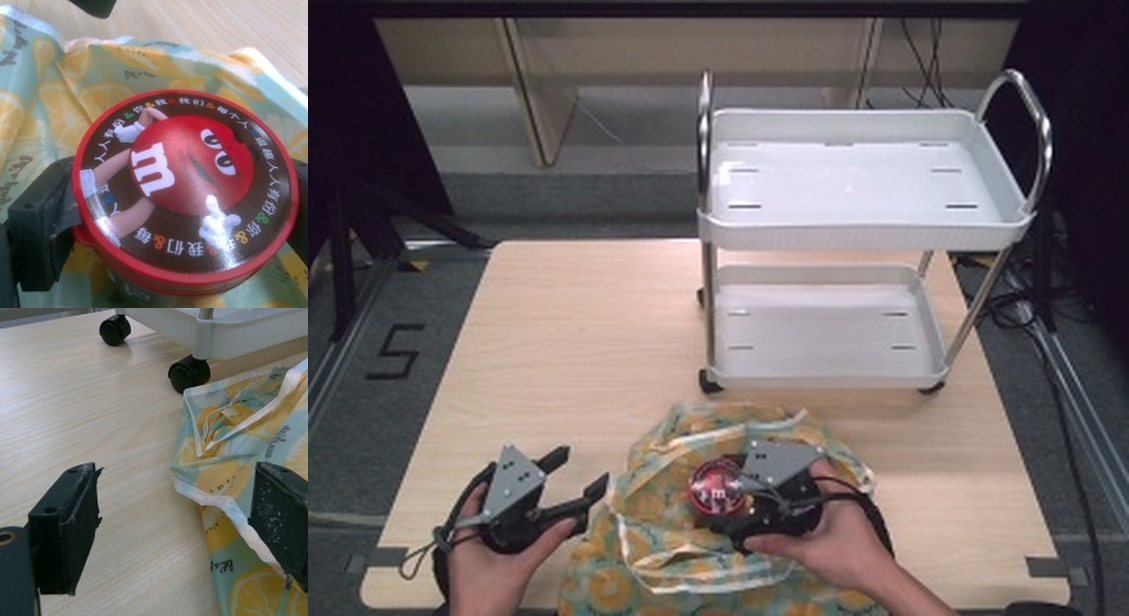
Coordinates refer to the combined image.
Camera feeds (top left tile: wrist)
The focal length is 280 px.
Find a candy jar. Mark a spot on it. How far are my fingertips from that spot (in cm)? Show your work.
Where the fingertips would meet: at (173, 170), depth: about 11.2 cm
Candy jar: at (186, 193), depth: about 7.5 cm
Ahead = object depth - fingertip depth = 7.5 - 11.2 = -3.7 cm
Right of the fingertips: about 0.1 cm
Down from the fingertips: about 0.4 cm
Total distance = sqrt(ahead^2 + right^2 + down^2) = sqrt((-3.7)^2 + 0.1^2 + 0.4^2) = 3.7 cm
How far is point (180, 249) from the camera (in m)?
0.07
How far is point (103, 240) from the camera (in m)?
0.07
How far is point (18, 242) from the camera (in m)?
0.07
